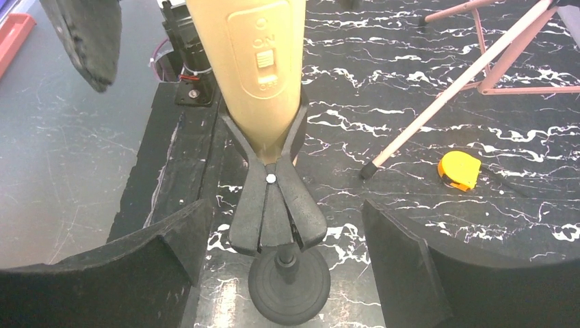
Query: Check whether the distance from the camera to the point at 148,118 exceeds 86 cm.
Result: No
Query: Estimate the camera's range to the point at 160,113. (in cm)
Result: 54.3 cm
Query: Depth estimate for the point at 481,167, please. (in cm)
Result: 47.9 cm
Query: Between the point at 320,105 and the point at 537,253, which is further from where the shot was taken?
Result: The point at 320,105
Query: For the log: distance between the point at 148,118 and the point at 185,80? (in cm)
Result: 10.3 cm
Query: Which of the point at 185,80 and the point at 204,230 is at the front, depth-wise?
Result: The point at 204,230
